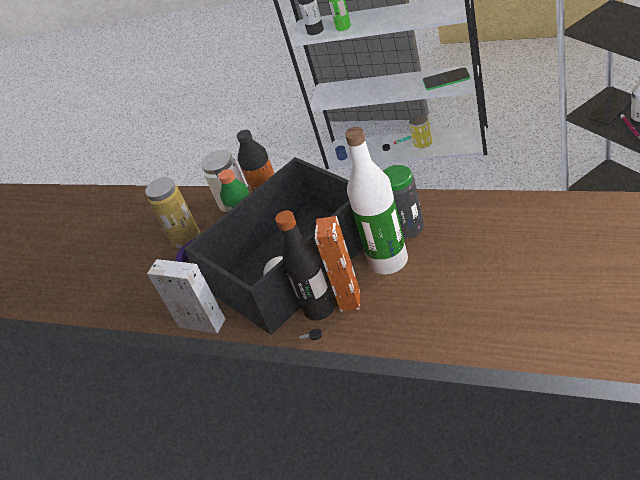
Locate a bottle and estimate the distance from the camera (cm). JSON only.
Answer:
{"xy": [253, 160], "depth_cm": 151.3}

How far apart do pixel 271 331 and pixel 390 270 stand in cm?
24.6

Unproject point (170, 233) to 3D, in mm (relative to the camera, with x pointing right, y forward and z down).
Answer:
(-311, 1536, -14)

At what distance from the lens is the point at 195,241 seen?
4.556ft

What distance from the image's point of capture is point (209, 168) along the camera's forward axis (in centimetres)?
153.9

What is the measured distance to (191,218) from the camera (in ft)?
5.068

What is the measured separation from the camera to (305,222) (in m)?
1.529

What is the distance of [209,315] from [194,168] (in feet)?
6.181

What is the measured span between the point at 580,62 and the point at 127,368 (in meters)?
2.623

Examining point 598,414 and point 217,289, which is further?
point 217,289

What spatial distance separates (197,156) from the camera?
3202 millimetres

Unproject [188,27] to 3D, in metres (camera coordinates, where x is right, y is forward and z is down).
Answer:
(-0.737, 4.143, -1.191)

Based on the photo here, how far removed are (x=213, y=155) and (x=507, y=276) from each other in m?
0.664

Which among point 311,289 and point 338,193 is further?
point 338,193

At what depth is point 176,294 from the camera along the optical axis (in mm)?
1320

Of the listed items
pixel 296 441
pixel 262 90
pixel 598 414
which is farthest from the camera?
pixel 262 90

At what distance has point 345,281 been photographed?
1278 millimetres

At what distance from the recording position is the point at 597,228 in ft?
4.349
